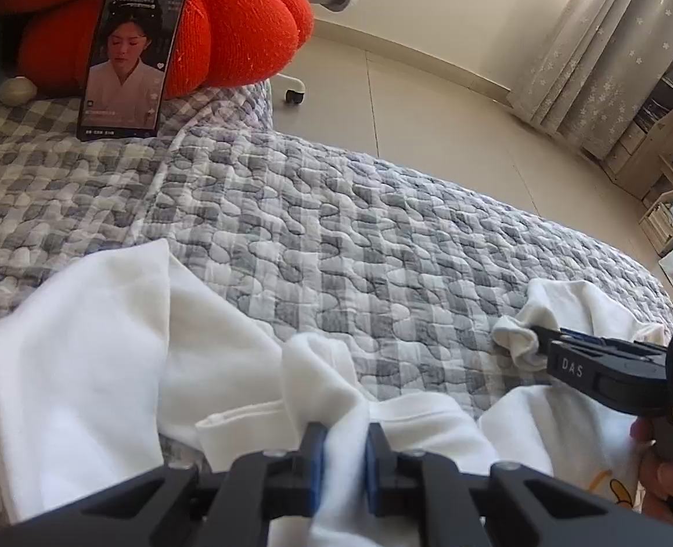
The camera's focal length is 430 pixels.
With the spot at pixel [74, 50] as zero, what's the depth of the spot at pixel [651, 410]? about -16.7 centimetres
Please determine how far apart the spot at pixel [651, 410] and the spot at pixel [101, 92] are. about 44.9 centimetres
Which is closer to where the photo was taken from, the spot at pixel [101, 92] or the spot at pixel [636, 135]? the spot at pixel [101, 92]
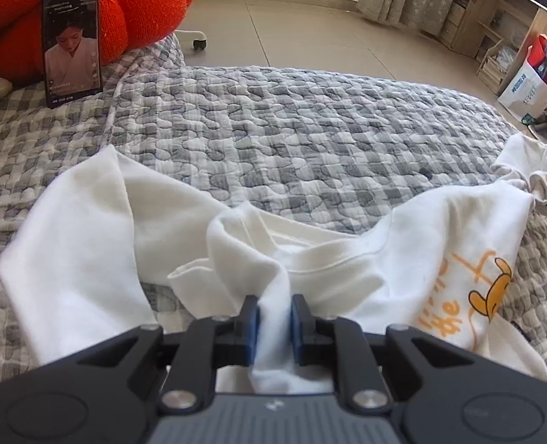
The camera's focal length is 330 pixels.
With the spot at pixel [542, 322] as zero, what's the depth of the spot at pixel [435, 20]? about 160.7 centimetres
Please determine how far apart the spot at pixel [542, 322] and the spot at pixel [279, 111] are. about 35.6 centimetres
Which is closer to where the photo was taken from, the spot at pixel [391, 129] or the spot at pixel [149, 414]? the spot at pixel [149, 414]
